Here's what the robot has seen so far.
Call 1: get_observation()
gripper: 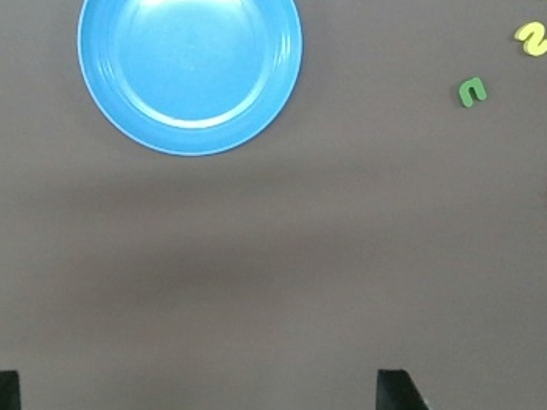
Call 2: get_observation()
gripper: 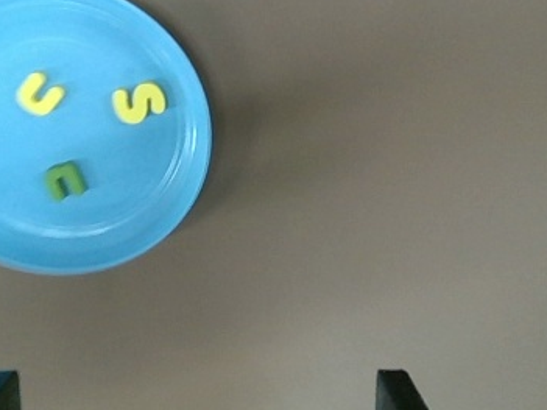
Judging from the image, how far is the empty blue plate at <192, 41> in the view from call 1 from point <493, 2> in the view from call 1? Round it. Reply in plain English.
A string stretched from the empty blue plate at <192, 41> in the view from call 1 to point <493, 2> in the view from call 1 would measure 28 centimetres.

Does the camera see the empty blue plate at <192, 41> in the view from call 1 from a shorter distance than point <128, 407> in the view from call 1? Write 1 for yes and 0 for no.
1

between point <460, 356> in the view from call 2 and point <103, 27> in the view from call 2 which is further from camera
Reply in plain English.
Between point <460, 356> in the view from call 2 and point <103, 27> in the view from call 2, the one lying at greater depth is point <460, 356> in the view from call 2.

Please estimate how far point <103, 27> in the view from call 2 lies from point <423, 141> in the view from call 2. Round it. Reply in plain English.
Straight-line distance, point <103, 27> in the view from call 2 to point <423, 141> in the view from call 2: 23 centimetres.

